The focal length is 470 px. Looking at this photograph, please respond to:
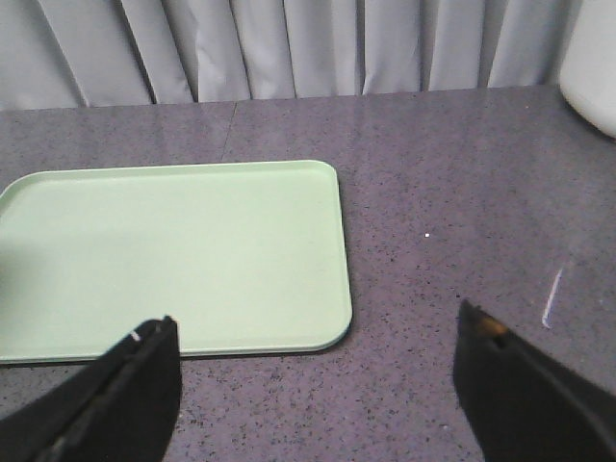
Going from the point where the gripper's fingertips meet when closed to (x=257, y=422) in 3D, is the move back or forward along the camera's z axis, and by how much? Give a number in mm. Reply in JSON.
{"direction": "forward", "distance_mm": 211}

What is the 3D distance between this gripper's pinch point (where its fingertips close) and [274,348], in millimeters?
256

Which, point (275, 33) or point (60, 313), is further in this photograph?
point (275, 33)

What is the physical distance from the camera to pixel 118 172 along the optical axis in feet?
1.863

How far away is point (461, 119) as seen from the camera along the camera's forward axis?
0.648 m

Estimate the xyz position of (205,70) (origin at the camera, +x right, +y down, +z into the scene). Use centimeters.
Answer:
(-15.0, -22.5, 71.8)

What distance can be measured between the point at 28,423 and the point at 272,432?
275 mm

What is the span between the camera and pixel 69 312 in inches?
16.05

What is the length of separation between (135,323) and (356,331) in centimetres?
18.3

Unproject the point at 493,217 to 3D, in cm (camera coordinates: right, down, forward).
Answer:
(19.1, -0.3, 48.4)

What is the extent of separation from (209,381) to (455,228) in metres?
0.275

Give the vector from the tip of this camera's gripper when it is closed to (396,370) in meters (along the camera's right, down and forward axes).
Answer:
(0.065, 0.080, 0.237)

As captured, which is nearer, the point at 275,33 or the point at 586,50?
the point at 586,50

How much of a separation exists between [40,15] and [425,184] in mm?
573

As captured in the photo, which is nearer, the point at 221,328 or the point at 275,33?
the point at 221,328

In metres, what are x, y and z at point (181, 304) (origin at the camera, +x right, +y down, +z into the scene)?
(-0.106, 0.073, 0.409)

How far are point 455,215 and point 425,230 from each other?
0.041 metres

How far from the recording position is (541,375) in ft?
0.267

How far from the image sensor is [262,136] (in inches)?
25.35

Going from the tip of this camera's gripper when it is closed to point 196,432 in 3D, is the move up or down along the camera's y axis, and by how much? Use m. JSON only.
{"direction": "down", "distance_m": 0.113}

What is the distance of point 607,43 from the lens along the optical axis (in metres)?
0.537

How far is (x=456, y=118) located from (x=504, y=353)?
608 millimetres

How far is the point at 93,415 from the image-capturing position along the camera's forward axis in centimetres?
7.6

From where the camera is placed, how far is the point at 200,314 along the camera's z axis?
39.9 centimetres

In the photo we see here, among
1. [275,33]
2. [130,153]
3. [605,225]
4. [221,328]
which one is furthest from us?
[275,33]

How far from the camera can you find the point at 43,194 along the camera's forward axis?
0.551m

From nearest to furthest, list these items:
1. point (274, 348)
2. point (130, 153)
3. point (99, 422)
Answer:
point (99, 422) < point (274, 348) < point (130, 153)
